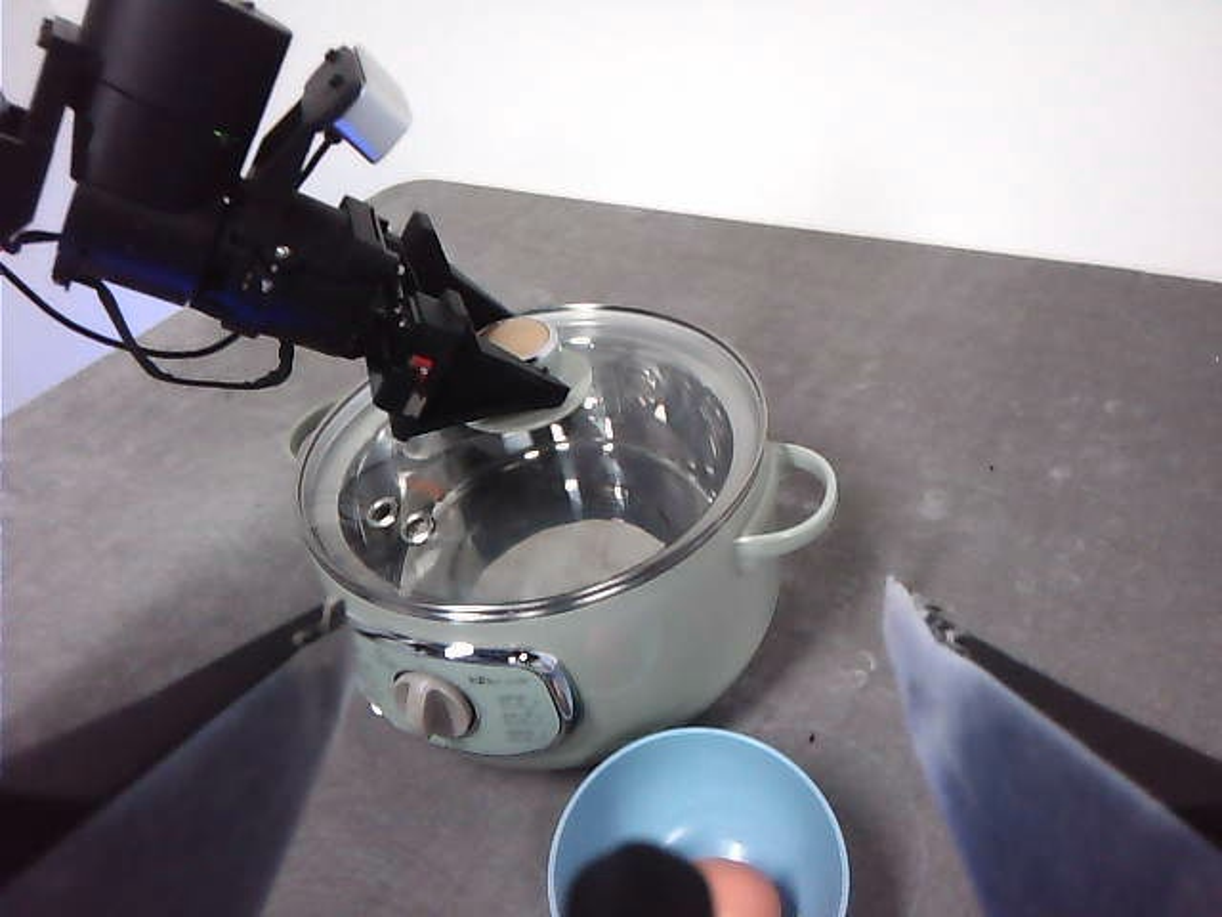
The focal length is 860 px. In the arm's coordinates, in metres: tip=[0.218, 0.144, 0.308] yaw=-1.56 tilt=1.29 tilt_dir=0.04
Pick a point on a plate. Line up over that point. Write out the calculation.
Plate: pixel (594, 841)
Where the gripper would land: below the image
Gap right in the image ≈ -0.036 m
Gap up in the image ≈ 0.108 m
Image right, in the arm's axes = (cos(yaw), sin(yaw)) = (cos(-1.56), sin(-1.56)) = (0.011, -1.000)
Image up, in the arm's axes = (-sin(yaw), cos(yaw)) = (1.000, 0.011)
Move = gap right * image right + gap up * image up = -0.036 * (0.011, -1.000) + 0.108 * (1.000, 0.011) = (0.108, 0.037) m
New position = tip + move = (0.218, 0.144) + (0.108, 0.037) = (0.326, 0.181) m
Length of the move = sqrt(0.108^2 + 0.037^2) = 0.114 m
Lined up before moving (within 0.02 m)? 0.114 >= 0.02, so no
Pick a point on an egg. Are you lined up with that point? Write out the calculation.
Egg: pixel (736, 889)
Where the gripper would land: below the image
Gap right in the image ≈ 0.025 m
Gap up in the image ≈ 0.092 m
Image right, in the arm's axes = (cos(yaw), sin(yaw)) = (cos(-1.56), sin(-1.56)) = (0.011, -1.000)
Image up, in the arm's axes = (-sin(yaw), cos(yaw)) = (1.000, 0.011)
Move = gap right * image right + gap up * image up = 0.025 * (0.011, -1.000) + 0.092 * (1.000, 0.011) = (0.092, -0.024) m
New position = tip + move = (0.218, 0.144) + (0.092, -0.024) = (0.310, 0.120) m
Length of the move = sqrt(0.092^2 + (-0.024)^2) = 0.095 m
Lined up (within 0.02 m)? 0.095 >= 0.02, so no
